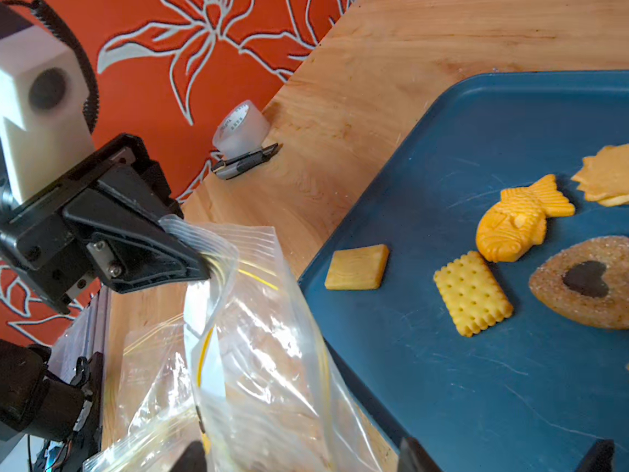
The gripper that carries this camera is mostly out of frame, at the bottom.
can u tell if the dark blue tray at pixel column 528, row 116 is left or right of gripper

right

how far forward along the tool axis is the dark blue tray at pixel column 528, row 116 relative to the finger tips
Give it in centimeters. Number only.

24.0

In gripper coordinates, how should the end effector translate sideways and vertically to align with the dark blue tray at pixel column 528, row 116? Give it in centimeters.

17.4 to the right, then 4.5 up

